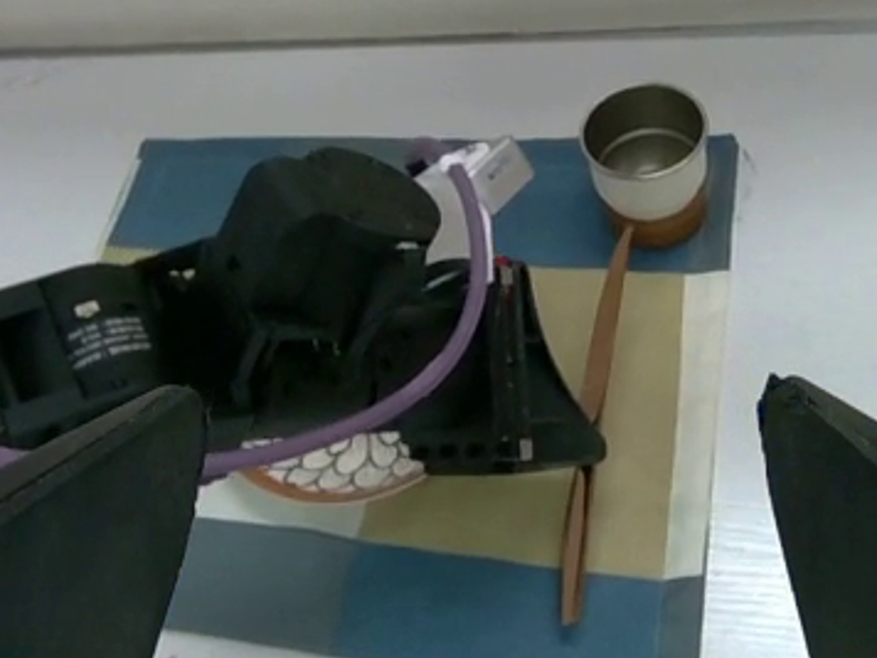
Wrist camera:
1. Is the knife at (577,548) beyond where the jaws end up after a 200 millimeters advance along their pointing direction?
no
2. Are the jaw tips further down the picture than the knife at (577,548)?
no
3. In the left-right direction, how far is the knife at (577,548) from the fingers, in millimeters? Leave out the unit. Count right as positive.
+40
